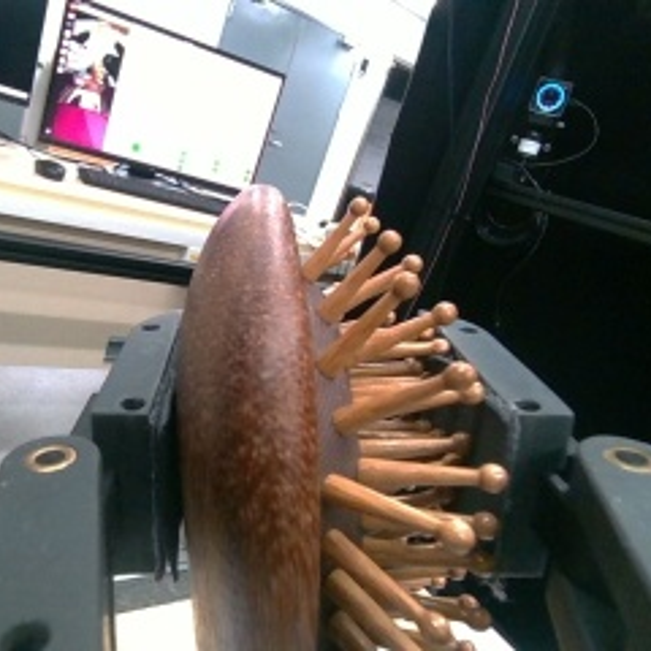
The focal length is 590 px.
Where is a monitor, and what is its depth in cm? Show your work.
Position in the image: (158, 104)
Edges: (54, 68), (269, 127)
Apparent span = √((269 − 54)² + (127 − 68)²) = 223 px
True span ≈ 60.0 cm
Distance = focal length × true span ÷ apparent span = 590 × 60.0 ÷ 223 = 158.7 cm
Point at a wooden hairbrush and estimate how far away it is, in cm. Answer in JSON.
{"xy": [297, 538], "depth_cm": 6.9}
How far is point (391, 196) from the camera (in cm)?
129.8
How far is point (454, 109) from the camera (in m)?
1.24
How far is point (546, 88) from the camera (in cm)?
125.3
